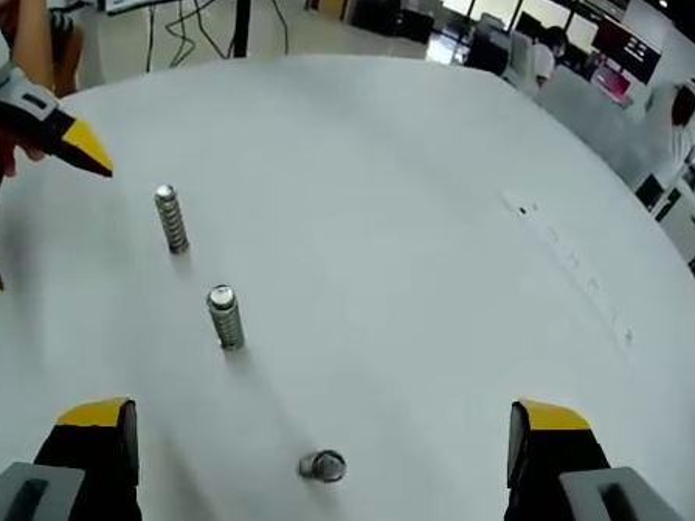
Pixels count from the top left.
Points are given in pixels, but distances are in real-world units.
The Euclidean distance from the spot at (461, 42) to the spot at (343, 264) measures 5393mm.
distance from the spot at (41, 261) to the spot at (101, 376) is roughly 129mm
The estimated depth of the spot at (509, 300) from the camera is 275mm.
